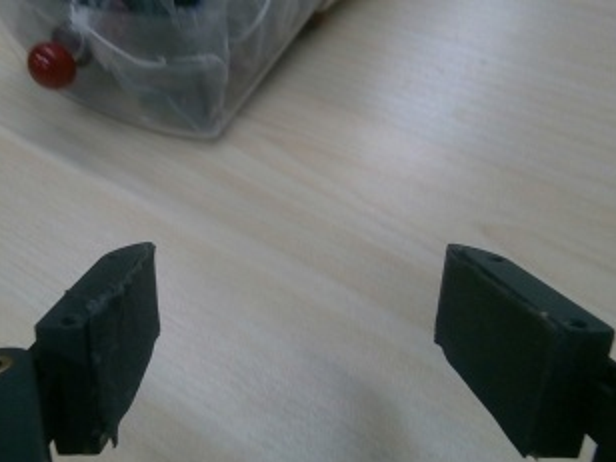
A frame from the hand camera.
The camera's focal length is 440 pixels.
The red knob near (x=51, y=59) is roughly 1.7 cm across.
